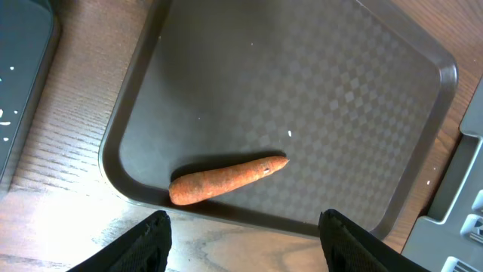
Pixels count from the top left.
Q1. Teleop check — nudging the hand 7 cm forward, would it still be short of the small orange carrot at (198, 186)?
a) No
b) Yes
A1. b

Q2. Which direction, left or right, aligns the end effector with the small orange carrot at (198, 186)?
a) left
b) right
A2. a

